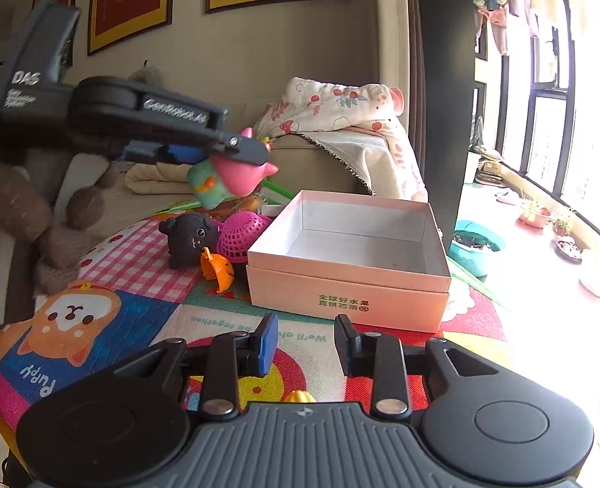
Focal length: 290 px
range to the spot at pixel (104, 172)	5.5 in
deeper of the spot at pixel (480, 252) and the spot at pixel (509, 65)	The spot at pixel (509, 65)
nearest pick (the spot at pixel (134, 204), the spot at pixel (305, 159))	The spot at pixel (305, 159)
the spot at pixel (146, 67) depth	48.6 in
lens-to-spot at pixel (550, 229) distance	63.6 in
